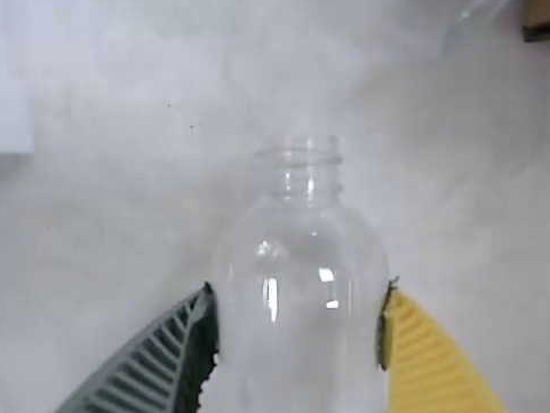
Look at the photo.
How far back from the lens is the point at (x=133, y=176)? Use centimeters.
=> 12.6
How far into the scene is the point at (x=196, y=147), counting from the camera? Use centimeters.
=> 12.5
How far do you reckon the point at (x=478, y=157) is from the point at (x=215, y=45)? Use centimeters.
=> 6.8
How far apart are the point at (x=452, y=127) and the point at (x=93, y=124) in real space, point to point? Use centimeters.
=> 8.5
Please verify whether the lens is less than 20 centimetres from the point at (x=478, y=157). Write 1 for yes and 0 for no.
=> 1
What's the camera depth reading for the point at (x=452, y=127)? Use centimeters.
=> 12.5
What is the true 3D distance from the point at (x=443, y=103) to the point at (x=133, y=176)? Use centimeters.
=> 7.6
